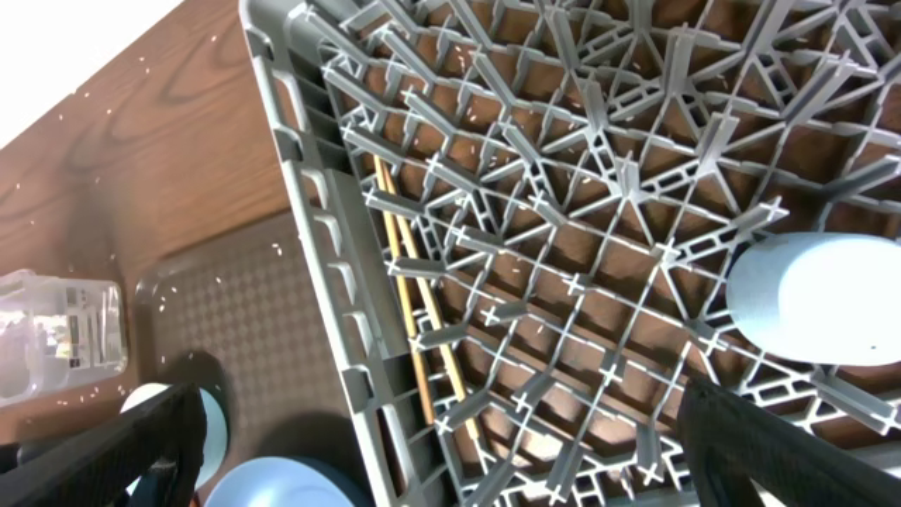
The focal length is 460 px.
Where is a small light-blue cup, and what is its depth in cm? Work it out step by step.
Pixel: (825, 295)
Edges: (813, 233), (813, 362)
Apparent size = 362 - 233 = 129 px
Physical size ≈ 6.1 cm
Depth = focal length × physical size / apparent size = 460 × 6.1 / 129 = 21.8 cm
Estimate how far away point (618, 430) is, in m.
0.32
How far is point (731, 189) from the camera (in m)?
0.30
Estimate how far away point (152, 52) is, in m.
0.57
